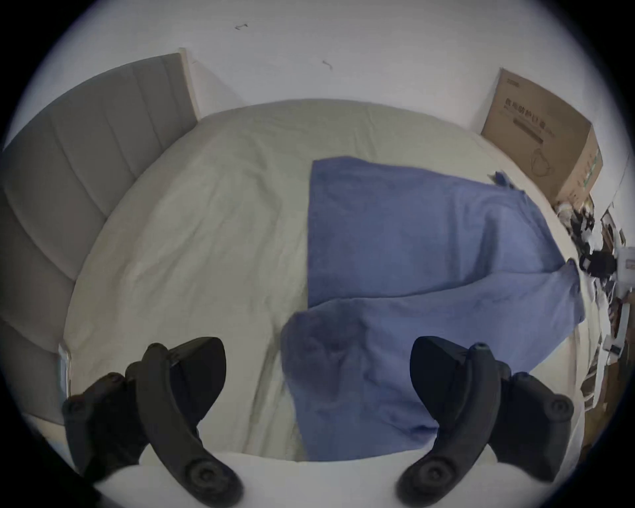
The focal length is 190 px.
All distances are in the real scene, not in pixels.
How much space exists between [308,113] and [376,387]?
2.096 ft

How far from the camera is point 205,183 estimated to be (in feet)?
0.856

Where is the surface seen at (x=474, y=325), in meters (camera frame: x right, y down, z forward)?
(0.158, 0.072, 0.138)

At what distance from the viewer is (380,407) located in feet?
0.348

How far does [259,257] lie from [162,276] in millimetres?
124

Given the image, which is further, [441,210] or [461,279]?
[441,210]

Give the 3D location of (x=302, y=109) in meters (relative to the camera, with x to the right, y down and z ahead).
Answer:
(-0.050, -0.484, 0.502)

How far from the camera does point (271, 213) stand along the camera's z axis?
21.7 centimetres

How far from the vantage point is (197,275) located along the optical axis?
171 millimetres

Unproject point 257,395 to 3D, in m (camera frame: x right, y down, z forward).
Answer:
(-0.047, 0.110, 0.116)

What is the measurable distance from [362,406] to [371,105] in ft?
2.933

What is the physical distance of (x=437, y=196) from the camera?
0.247 m

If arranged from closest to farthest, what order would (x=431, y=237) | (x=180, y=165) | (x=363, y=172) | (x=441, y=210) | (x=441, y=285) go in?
(x=441, y=285) < (x=431, y=237) < (x=441, y=210) < (x=363, y=172) < (x=180, y=165)

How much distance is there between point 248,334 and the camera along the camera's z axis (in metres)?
0.143

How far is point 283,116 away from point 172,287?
53.4cm

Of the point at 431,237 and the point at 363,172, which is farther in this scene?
the point at 363,172

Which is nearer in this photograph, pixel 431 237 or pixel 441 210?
pixel 431 237

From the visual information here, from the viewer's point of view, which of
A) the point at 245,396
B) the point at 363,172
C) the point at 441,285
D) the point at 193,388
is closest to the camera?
the point at 193,388

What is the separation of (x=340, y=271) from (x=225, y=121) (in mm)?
651

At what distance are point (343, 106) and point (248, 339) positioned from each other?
732 mm

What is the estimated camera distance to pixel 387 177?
26.4 centimetres

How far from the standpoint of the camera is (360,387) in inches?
4.56

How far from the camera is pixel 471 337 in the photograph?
132mm
